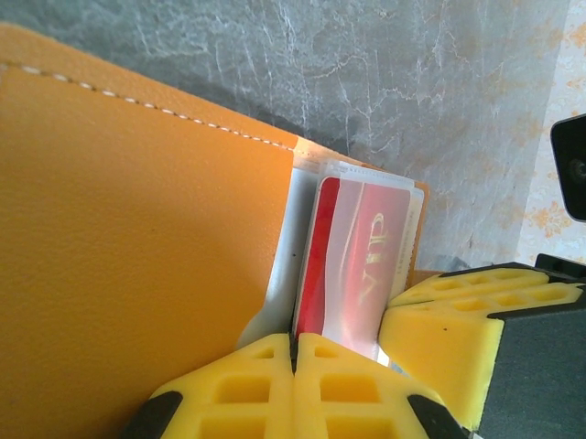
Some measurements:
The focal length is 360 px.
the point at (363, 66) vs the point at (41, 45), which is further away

The point at (363, 66) lies farther out.

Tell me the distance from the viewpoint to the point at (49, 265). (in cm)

4.8 cm from the camera.

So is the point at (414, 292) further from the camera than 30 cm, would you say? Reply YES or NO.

NO

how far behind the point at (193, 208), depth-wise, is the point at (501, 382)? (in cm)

I'd say 4.1 cm.

